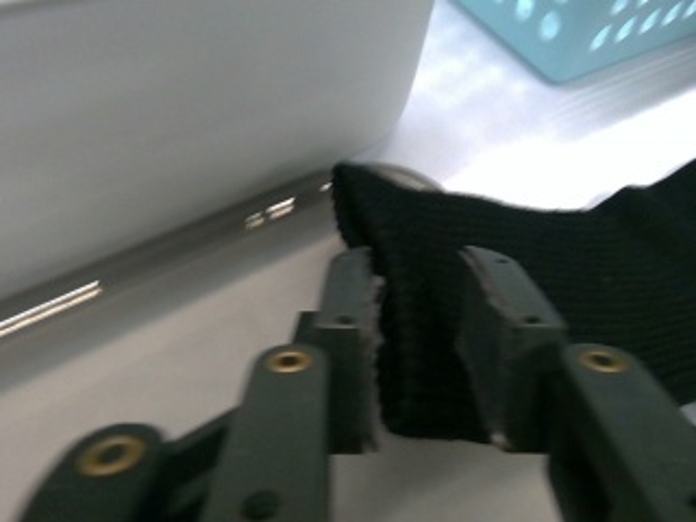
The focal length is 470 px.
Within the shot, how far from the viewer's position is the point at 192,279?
0.138 meters

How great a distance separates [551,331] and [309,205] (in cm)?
9.7

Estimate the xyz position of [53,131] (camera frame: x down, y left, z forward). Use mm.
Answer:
(-26, 58, 96)

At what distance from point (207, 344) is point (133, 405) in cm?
2.2

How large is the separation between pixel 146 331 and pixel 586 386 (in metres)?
0.109

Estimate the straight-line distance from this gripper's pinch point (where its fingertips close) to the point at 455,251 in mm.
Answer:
16

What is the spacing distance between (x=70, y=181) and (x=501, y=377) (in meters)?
0.100

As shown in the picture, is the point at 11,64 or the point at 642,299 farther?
the point at 642,299

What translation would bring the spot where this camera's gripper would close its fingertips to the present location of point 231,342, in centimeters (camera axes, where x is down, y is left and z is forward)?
(1.4, 4.6, 1.5)

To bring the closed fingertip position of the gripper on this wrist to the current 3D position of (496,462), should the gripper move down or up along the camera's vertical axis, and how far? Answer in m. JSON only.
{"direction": "down", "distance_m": 0.041}

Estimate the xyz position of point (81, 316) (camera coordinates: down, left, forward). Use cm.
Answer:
(1.5, 7.1, 13.0)

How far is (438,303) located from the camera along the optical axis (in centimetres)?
10.2

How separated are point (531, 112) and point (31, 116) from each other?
0.169m

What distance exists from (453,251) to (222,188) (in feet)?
0.223

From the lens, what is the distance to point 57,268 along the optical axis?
0.418ft

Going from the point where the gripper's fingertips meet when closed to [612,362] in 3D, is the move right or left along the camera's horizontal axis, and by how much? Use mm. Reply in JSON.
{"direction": "right", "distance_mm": 23}

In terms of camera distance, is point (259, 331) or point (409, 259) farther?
point (259, 331)

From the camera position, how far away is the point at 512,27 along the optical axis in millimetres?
199

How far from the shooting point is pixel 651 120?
190mm

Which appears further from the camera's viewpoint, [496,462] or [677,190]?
[677,190]

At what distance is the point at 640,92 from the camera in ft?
0.653

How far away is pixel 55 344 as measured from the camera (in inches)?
4.94

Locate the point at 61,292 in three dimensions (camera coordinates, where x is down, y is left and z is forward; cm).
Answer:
(0.9, 7.7, 13.1)

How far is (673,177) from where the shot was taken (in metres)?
0.167

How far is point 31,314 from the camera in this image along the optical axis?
0.128 meters

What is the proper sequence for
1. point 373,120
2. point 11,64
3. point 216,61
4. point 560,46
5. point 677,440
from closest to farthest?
point 677,440 → point 11,64 → point 216,61 → point 373,120 → point 560,46

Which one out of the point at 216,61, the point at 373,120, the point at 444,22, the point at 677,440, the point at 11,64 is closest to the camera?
the point at 677,440
